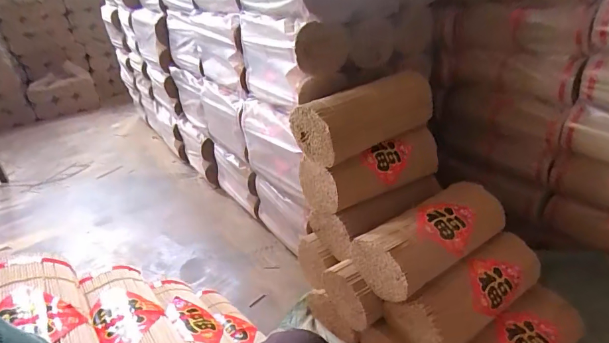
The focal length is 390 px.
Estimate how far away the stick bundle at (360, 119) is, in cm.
89.6
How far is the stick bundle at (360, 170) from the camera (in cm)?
94.8
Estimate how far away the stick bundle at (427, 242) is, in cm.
84.4
